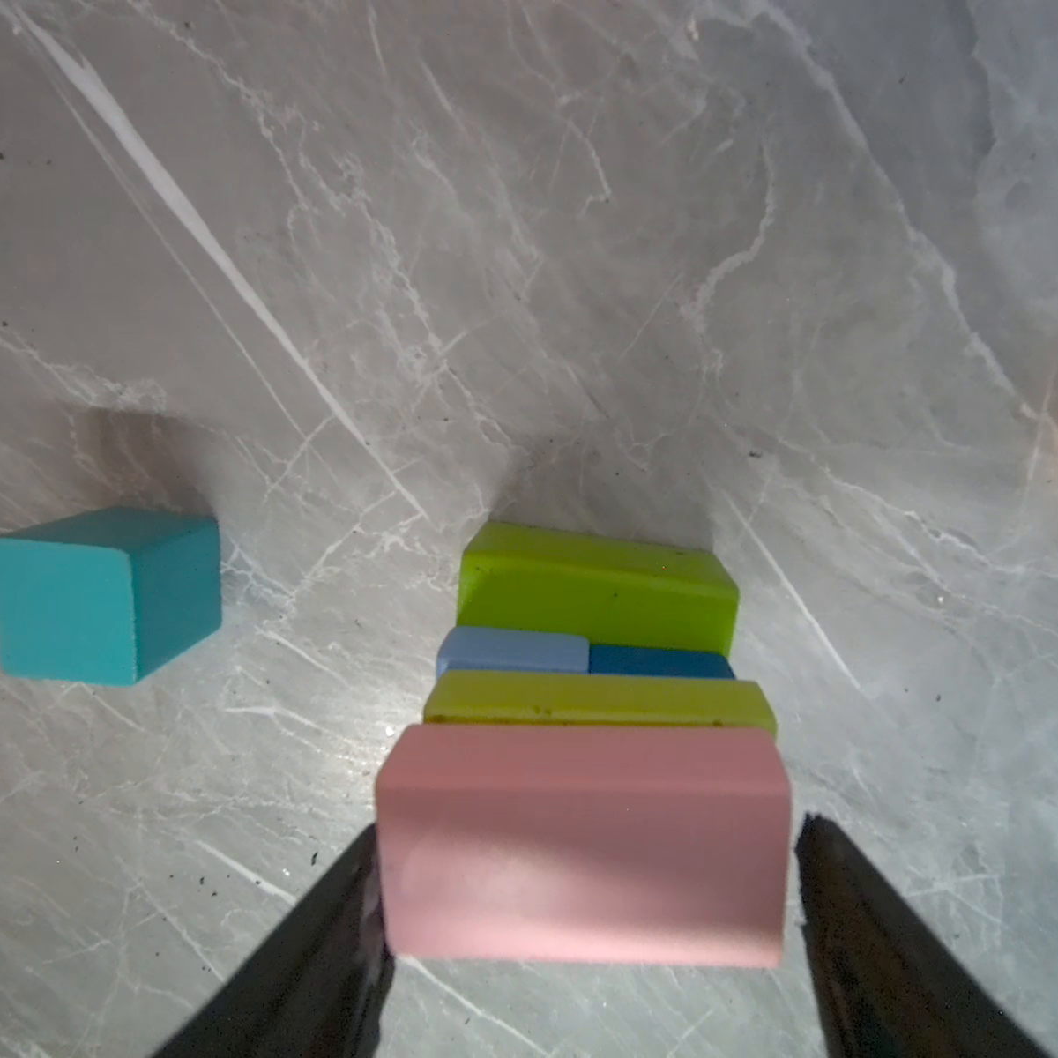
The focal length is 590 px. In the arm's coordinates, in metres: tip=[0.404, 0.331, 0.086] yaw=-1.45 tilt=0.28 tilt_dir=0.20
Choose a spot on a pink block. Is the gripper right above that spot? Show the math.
Pink block: at (563, 843)
Where the gripper would land: (594, 852)
Offset right in the picture ≈ -0.004 m
Offset up in the picture ≈ 0.008 m
Picture right, in the arm's axes = (cos(yaw), sin(yaw)) = (cos(-1.45), sin(-1.45)) = (0.121, -0.993)
Picture up, in the arm's axes = (-sin(yaw), cos(yaw)) = (0.993, 0.121)
Move = offset right · picture right + offset up · picture up = -0.004 · (0.121, -0.993) + 0.008 · (0.993, 0.121) = (0.007, 0.005) m
Goal = tip + move = (0.404, 0.331) + (0.007, 0.005) = (0.411, 0.336) m
Distance to move = √(0.007² + 0.005²) = 0.009 m
Lined up (within 0.02 m)? 0.009 < 0.02, so yes
